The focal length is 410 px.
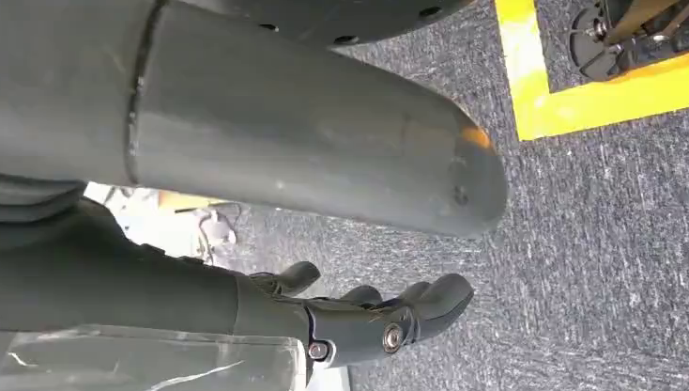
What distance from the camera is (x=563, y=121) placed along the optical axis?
0.35 m

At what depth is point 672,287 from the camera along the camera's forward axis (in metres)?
0.30

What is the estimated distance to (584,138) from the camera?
0.34 metres

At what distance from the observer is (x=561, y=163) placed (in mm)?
363

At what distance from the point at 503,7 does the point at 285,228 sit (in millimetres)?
557

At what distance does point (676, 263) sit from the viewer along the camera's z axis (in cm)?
30.1

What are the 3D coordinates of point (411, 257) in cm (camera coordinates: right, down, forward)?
(9.1, 8.3, 54.7)

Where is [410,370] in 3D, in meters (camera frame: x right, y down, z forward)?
(0.096, 0.251, 0.582)

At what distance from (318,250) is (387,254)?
0.19 m

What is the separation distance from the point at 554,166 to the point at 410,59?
22.5cm

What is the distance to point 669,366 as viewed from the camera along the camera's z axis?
313 mm

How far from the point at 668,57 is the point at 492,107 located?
0.16m

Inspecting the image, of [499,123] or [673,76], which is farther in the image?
[499,123]

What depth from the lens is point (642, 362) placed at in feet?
1.08

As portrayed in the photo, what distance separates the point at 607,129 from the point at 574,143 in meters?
0.03

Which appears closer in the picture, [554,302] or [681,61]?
[681,61]

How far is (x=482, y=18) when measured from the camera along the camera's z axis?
0.41m

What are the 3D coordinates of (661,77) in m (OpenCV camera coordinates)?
(0.239, -0.089, 0.292)

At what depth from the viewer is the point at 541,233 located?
388mm

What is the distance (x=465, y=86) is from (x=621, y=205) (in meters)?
0.20

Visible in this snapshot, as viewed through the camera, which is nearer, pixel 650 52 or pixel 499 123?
pixel 650 52
